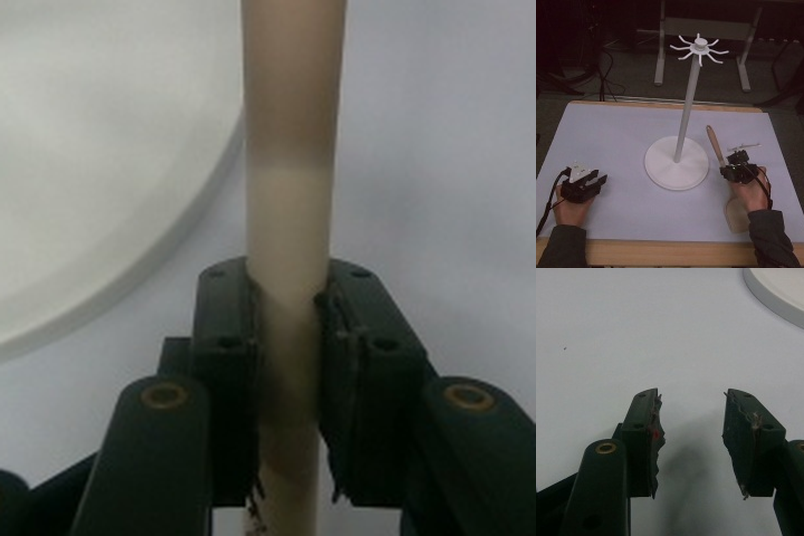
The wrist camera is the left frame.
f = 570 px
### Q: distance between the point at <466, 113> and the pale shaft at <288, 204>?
Close to 12.1 cm.

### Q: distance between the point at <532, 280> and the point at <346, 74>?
Close to 8.4 cm.

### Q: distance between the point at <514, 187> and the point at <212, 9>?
Close to 10.7 cm.

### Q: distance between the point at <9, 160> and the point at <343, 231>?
Close to 9.9 cm.

